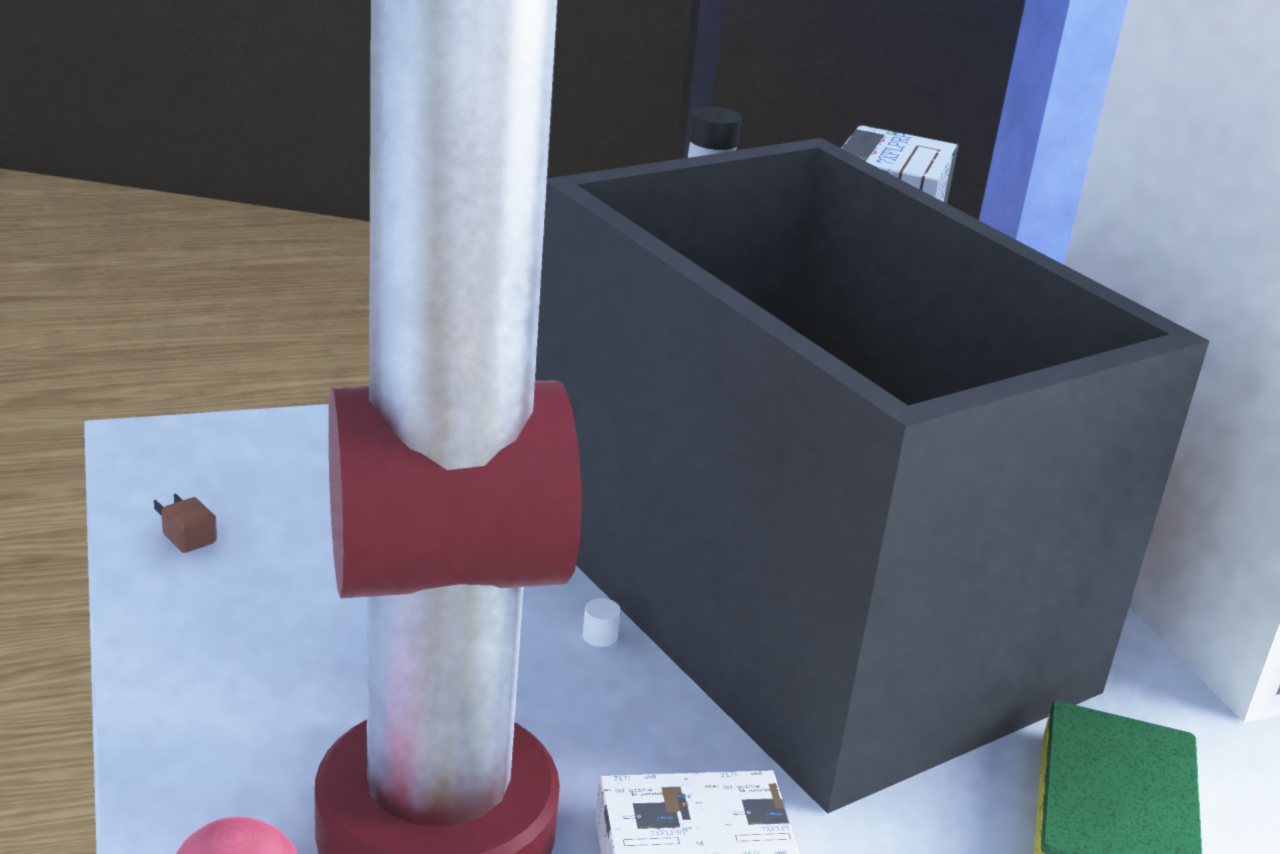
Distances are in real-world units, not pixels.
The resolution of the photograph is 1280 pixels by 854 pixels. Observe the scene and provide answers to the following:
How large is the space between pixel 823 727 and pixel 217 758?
0.29m

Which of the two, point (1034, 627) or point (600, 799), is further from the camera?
point (1034, 627)

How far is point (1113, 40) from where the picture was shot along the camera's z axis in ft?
5.98

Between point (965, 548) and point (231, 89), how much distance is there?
306.6 cm

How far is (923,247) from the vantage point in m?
0.91

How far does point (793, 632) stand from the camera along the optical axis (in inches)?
30.26

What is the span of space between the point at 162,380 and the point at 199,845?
2.36 m

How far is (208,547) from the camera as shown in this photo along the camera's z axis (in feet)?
3.03

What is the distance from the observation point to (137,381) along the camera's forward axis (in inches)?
113.30

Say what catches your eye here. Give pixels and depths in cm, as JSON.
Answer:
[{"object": "charger", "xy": [187, 523], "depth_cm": 90.7}]

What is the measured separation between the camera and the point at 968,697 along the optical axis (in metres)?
0.80

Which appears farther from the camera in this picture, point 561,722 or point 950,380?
point 950,380

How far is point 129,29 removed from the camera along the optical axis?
3.47 metres

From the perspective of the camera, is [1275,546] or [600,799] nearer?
[600,799]

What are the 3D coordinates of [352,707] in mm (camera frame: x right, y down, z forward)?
(-148, 144, 813)

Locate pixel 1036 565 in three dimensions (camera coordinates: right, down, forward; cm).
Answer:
(19.5, 6.8, 77.9)

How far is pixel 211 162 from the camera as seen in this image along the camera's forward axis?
11.788 feet

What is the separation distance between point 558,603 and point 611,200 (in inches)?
9.11
